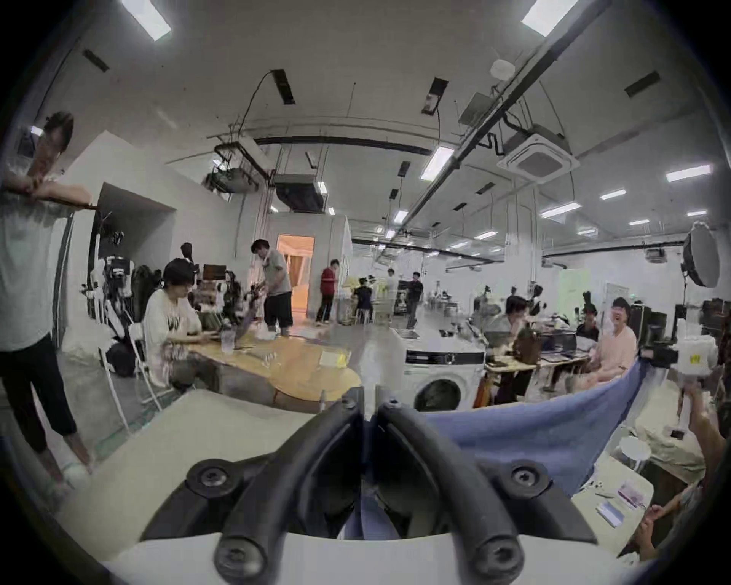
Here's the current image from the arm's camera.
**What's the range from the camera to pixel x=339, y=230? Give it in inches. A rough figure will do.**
241 inches

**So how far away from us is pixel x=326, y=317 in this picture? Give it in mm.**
5493 millimeters

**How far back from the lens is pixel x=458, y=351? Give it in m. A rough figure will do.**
1.29 meters

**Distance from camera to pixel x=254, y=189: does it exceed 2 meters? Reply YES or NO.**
YES

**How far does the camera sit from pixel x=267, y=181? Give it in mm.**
4780 millimeters

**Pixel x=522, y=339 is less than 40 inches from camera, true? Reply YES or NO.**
NO

